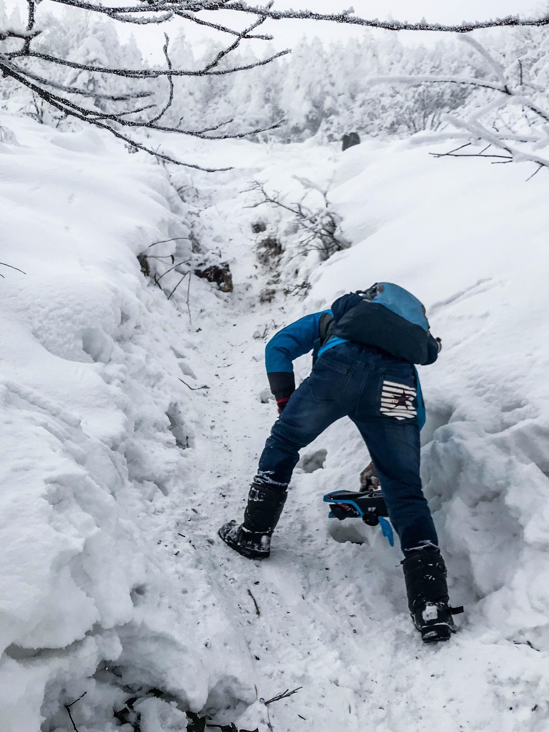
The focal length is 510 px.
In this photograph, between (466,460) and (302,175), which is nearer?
(466,460)

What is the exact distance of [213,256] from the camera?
7407mm

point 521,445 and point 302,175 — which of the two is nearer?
point 521,445

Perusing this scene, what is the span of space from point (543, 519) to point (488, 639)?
23.7 inches

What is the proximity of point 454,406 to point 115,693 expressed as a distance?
2.37m

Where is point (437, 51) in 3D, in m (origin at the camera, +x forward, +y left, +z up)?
(31.80, -10.18, 19.56)

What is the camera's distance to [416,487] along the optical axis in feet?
8.46

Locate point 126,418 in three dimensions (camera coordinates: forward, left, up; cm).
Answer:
(320, 93, -33)

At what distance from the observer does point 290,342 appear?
3.29 m

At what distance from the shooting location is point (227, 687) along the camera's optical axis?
81.1 inches

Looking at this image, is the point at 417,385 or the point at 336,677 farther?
the point at 417,385

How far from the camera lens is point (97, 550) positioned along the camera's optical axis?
6.59 ft

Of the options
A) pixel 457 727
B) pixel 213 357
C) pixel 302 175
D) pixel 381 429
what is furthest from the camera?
pixel 302 175

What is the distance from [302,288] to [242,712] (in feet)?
16.1

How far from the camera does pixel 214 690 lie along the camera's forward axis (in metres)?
2.04

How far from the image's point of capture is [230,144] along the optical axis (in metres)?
24.0

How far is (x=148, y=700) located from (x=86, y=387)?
182 centimetres

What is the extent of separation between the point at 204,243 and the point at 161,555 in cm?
629

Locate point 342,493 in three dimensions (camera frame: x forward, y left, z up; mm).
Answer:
(2933, -397, -743)

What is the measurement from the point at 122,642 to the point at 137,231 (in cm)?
513

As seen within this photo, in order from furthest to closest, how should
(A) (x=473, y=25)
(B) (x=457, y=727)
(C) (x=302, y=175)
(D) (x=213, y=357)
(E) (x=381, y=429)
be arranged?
(C) (x=302, y=175), (D) (x=213, y=357), (E) (x=381, y=429), (B) (x=457, y=727), (A) (x=473, y=25)

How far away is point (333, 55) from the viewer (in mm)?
34209

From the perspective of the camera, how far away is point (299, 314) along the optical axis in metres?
5.78
